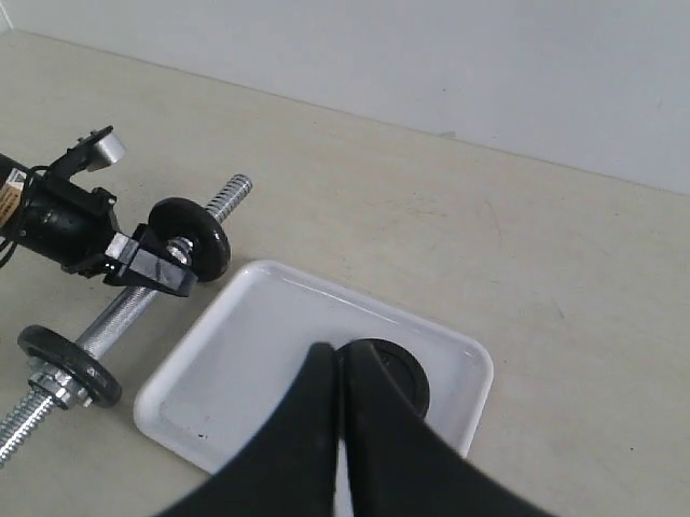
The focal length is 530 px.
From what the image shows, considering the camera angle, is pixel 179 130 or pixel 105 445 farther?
pixel 179 130

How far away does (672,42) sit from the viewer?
0.507 meters

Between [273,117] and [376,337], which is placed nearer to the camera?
[376,337]

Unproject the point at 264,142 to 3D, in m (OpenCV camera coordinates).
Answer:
(-0.106, -0.126, 0.719)

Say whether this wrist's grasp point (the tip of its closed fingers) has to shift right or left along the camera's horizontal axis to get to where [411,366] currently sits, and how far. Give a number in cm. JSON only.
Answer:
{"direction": "right", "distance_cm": 5.7}

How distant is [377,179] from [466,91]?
0.491 feet

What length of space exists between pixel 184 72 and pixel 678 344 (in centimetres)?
76.4

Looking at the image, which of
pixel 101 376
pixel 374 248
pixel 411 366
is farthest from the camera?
pixel 374 248

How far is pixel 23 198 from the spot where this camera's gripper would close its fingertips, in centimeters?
34.8

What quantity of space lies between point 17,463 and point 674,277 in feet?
2.009

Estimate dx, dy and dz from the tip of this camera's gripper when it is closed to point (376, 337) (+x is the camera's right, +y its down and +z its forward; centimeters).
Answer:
(3.0, 6.1, 37.4)

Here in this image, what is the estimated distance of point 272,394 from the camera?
46.1 cm

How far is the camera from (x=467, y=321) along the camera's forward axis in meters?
0.504

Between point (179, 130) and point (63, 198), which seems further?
point (179, 130)

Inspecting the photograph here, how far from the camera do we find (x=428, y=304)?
0.520 meters

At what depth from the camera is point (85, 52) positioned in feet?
3.015

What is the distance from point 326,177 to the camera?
2.172 feet

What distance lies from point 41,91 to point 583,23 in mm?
770

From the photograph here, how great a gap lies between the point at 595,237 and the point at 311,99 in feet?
1.393

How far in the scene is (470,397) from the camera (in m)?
0.447

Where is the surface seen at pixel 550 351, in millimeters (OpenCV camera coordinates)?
(185, 104, 478)

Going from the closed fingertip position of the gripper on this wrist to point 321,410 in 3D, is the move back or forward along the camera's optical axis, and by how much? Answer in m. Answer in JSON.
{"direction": "back", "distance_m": 0.034}

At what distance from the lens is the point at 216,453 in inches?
16.80

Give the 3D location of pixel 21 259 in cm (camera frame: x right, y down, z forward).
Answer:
(-35.1, 2.6, 58.5)

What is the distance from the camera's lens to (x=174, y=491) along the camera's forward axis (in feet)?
1.341

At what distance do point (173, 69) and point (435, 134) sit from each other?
45.2cm

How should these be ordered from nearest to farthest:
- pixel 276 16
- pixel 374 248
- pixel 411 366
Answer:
pixel 411 366, pixel 374 248, pixel 276 16
